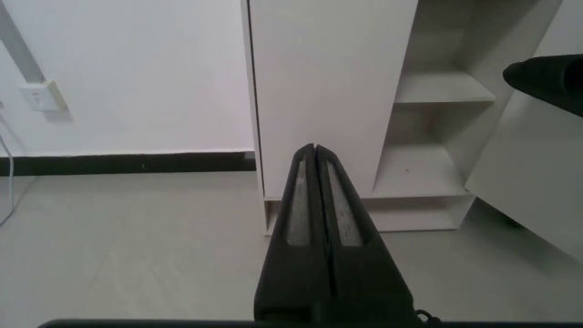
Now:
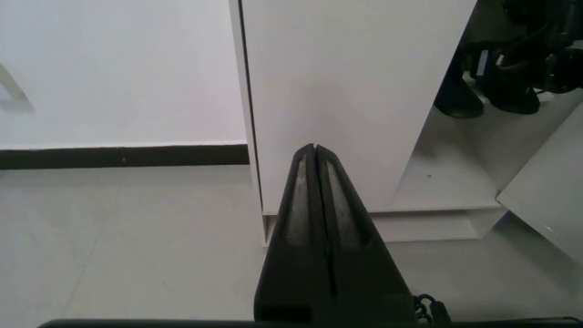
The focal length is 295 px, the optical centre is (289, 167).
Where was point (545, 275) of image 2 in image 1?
[513, 256]
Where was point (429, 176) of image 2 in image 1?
[406, 170]
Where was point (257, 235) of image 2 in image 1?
[260, 226]
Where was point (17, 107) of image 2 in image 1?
[60, 118]
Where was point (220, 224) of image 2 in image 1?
[228, 217]
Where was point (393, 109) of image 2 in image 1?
[365, 102]
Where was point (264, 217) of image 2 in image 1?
[266, 203]
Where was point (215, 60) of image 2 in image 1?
[227, 78]
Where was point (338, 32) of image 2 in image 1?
[321, 43]
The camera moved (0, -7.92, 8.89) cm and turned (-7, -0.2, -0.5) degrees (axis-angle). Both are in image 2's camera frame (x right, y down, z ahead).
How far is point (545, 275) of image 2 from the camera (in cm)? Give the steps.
Match in image 1: (513, 256)
Lens distortion: too large to triangulate
Depth by eye: about 51.0 cm
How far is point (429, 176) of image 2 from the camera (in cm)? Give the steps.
Match in image 1: (406, 170)
Lens distortion: small
Corrected for the turn = (406, 170) rotated by (7, 0.2, 0.5) degrees = (408, 135)
Disparity in y = 135 - 176 = -41 px
Pixels from centre = 135 - 167 = -32 px
Depth = (focal length * move down - pixels from centre * move ahead) / disparity = (295 * (-7.92) - (-32) * 8.89) / (-41) = (-2336.4 - (-284.48)) / (-41) = -2051.92 / (-41) = 50.0 cm
